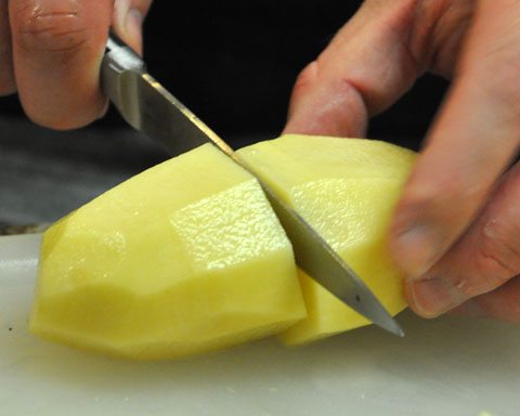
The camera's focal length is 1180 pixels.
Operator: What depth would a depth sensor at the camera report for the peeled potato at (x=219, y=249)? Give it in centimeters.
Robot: 27.1 cm.
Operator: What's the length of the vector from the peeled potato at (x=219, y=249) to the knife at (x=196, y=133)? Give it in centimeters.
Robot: 3.9 cm.
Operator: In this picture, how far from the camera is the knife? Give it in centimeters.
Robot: 29.7 cm.
